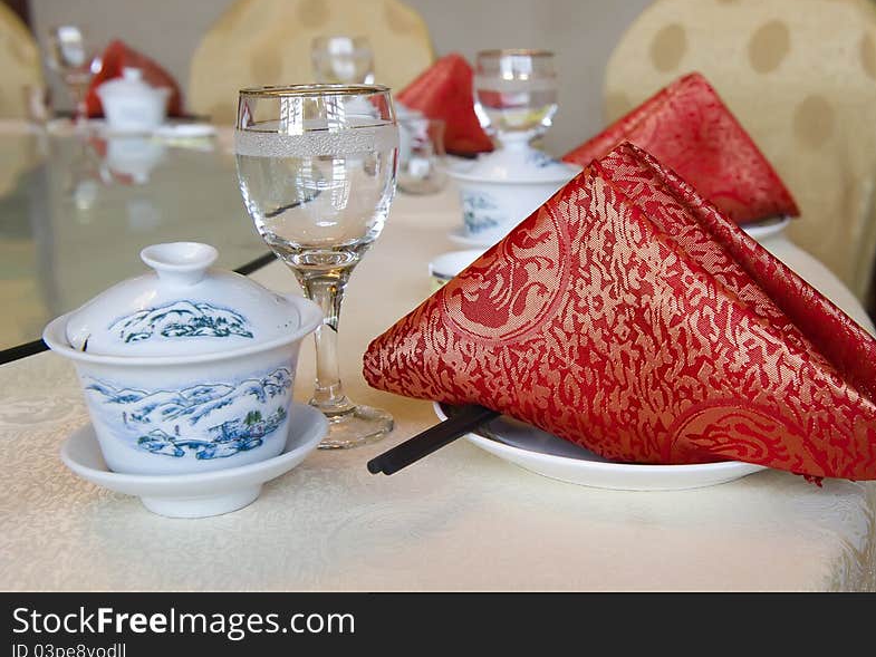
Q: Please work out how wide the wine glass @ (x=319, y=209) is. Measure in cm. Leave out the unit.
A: 6.0
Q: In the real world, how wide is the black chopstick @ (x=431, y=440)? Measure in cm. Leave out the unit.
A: 0.9
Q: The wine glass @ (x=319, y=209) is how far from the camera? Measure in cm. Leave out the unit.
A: 75.5
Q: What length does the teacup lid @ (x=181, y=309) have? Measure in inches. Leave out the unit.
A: 3.4
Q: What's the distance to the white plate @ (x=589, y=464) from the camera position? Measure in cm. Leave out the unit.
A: 69.2
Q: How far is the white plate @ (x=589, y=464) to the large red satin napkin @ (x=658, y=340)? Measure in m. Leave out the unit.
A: 0.056
